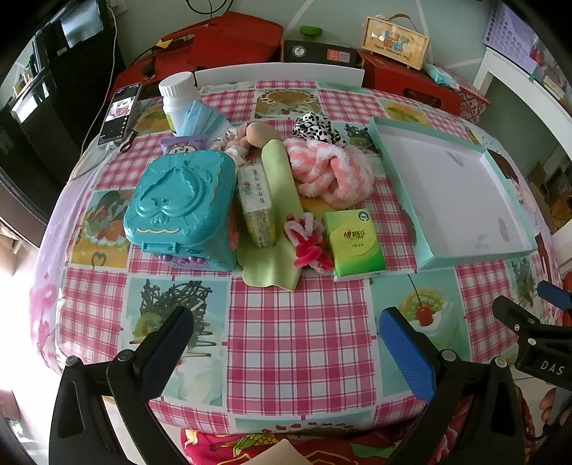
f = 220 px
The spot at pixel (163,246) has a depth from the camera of 122 mm.
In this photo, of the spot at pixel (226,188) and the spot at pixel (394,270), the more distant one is the spot at pixel (394,270).
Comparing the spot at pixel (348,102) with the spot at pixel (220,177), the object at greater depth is the spot at pixel (348,102).
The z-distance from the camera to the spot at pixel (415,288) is 188 mm.
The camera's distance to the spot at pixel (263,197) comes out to 156 mm.
